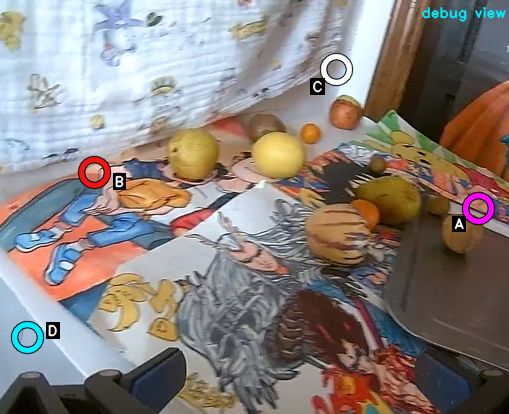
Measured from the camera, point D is 18.1 cm away.
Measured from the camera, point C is 72.6 cm away.
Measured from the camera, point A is 44.6 cm away.
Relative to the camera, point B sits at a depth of 35.1 cm.
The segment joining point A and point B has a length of 49.6 cm.
